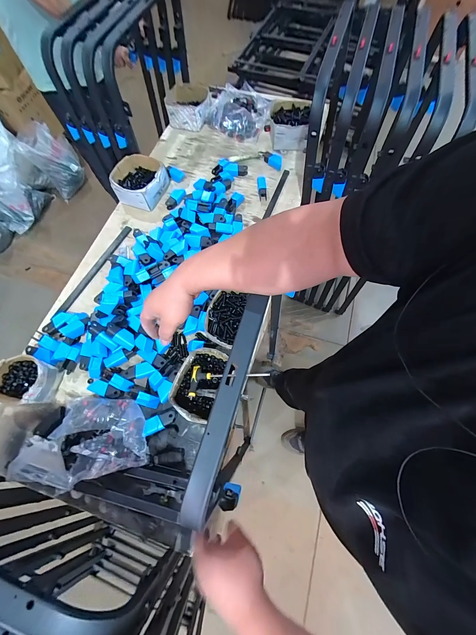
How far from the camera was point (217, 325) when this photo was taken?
24.38 inches

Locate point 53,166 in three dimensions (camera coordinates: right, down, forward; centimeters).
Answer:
(-148.0, -121.0, 199.5)

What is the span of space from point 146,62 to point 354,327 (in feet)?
5.783

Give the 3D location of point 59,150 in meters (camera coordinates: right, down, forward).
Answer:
(-1.483, -1.384, 2.063)

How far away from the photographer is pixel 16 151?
6.123ft

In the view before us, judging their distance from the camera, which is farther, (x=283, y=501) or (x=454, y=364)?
(x=283, y=501)

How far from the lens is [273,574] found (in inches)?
41.75

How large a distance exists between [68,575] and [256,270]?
48.30 inches

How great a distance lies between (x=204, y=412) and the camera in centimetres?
59.7

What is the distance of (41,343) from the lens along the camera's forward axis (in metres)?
0.667

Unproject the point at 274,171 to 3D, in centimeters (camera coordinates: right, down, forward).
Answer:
(13.2, -53.3, 90.3)

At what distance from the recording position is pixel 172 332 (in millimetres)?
418

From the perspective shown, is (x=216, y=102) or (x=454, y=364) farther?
(x=216, y=102)

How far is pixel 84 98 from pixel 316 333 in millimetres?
1435

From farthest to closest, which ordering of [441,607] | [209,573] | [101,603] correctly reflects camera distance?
1. [101,603]
2. [209,573]
3. [441,607]

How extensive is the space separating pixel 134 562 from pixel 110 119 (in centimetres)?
177.8

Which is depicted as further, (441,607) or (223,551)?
(223,551)

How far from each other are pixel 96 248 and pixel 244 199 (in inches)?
20.62

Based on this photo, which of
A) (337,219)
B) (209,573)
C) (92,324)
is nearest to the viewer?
(337,219)

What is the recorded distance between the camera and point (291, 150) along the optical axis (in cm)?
94.1

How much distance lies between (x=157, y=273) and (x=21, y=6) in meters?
1.313

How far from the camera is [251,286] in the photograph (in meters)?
0.352

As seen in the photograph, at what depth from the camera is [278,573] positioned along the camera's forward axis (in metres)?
1.067
